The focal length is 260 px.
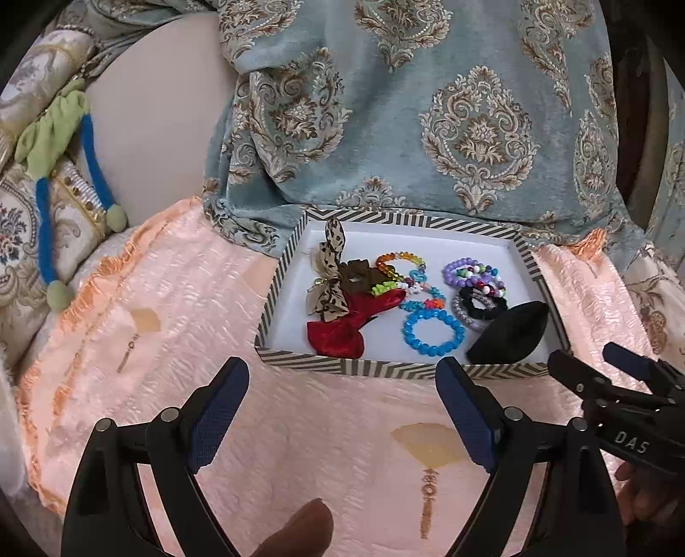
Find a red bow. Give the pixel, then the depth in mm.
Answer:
[346, 326], 249 mm

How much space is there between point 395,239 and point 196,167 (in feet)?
1.421

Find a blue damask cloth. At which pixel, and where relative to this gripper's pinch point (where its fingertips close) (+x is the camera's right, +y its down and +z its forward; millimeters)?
[428,107], offset (135, -317, 198)

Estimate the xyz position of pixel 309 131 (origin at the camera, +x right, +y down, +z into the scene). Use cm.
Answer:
(-5.4, -25.6, 37.6)

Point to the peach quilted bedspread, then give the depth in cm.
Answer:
[179, 343], 21.9 cm

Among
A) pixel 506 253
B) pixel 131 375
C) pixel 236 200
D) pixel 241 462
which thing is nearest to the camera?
pixel 241 462

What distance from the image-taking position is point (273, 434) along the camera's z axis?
7.47 inches

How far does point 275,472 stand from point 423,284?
25.6cm

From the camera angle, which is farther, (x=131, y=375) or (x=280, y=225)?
(x=280, y=225)

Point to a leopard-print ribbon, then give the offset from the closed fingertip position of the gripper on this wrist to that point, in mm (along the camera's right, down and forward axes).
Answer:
[331, 274], offset (-13, -49, 173)

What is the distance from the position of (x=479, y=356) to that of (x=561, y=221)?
0.380m

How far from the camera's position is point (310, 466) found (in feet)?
0.566

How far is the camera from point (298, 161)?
0.390 metres

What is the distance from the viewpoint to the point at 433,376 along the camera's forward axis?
0.221 metres

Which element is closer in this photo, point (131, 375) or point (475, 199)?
point (131, 375)

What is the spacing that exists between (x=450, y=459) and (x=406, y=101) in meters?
0.463

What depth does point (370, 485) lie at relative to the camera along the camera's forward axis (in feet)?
0.531

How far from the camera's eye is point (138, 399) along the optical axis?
0.168m

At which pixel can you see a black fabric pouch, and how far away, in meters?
(509, 332), 0.209 meters

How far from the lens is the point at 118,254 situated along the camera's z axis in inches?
14.61

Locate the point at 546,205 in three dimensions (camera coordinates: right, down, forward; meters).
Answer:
(0.366, -0.148, 0.353)

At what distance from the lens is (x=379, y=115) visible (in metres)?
0.343

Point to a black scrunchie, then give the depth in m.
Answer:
(481, 302), 0.286 m
